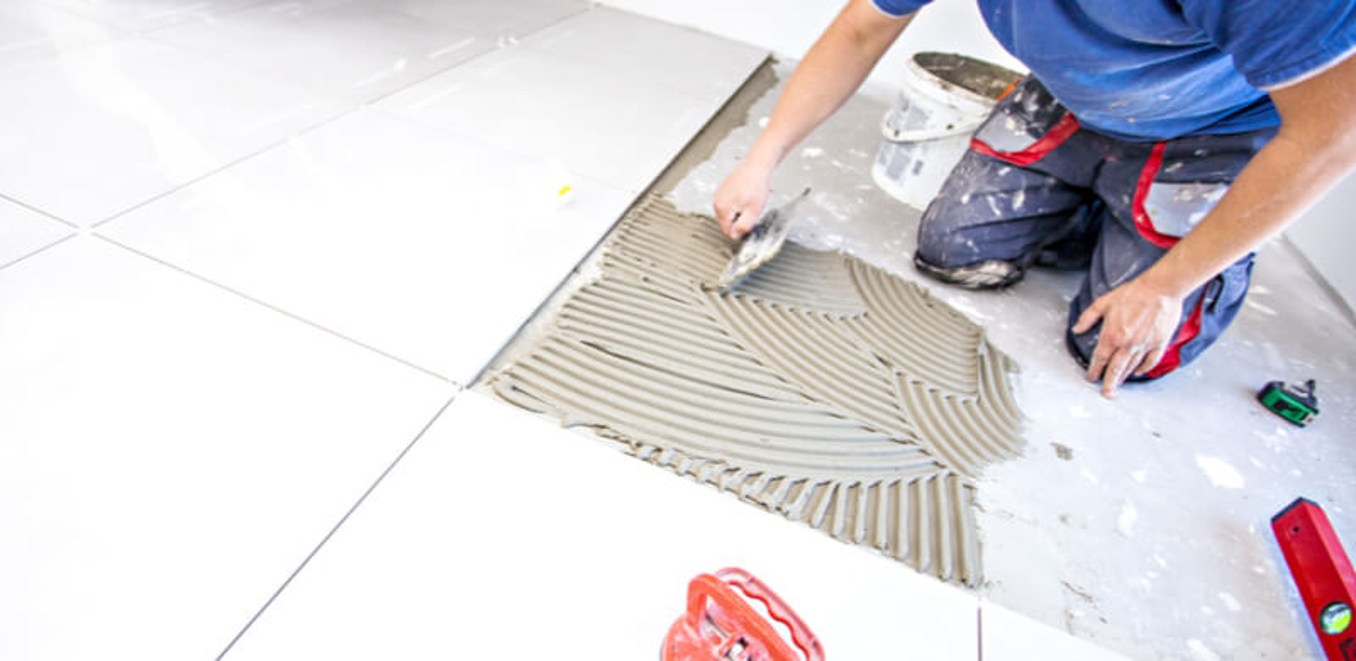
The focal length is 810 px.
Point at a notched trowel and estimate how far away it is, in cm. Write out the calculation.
Location: (760, 243)
Edge pixels: (719, 290), (809, 188)
Size in the image = √((809 − 719)² + (290 − 188)²) = 136 px
True size ≈ 20.2 cm
Distance = focal length × true size ÷ size in the image = 810 × 20.2 ÷ 136 = 120.3 cm
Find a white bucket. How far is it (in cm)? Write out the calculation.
Location: (934, 122)
Edge pixels: (890, 194), (975, 60)
Size in the image = √((975 − 890)² + (194 − 60)²) = 159 px
True size ≈ 29.6 cm
Distance = focal length × true size ÷ size in the image = 810 × 29.6 ÷ 159 = 150.8 cm
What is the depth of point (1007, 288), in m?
1.382
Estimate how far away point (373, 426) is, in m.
0.884
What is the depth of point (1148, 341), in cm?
107.7
